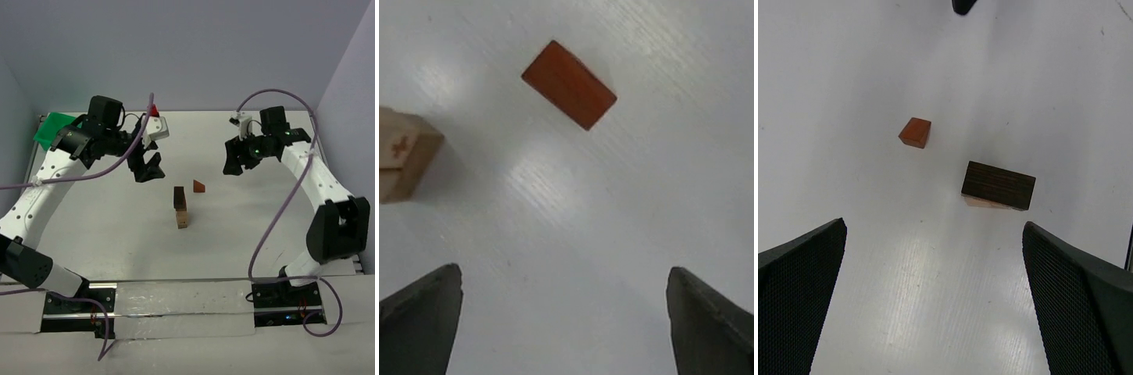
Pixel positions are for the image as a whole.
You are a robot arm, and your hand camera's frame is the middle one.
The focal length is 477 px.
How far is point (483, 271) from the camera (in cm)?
34.9
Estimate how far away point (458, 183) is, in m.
0.347
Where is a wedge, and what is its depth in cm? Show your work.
Location: (569, 83)
Edges: (554, 105), (586, 67)
Span in pixels = √((586 - 554)² + (105 - 67)²) = 50 px
True span ≈ 3.0 cm
Depth = focal length · true span / span in pixels = 477 · 3.0 / 50 = 28.6 cm
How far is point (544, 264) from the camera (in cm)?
33.4
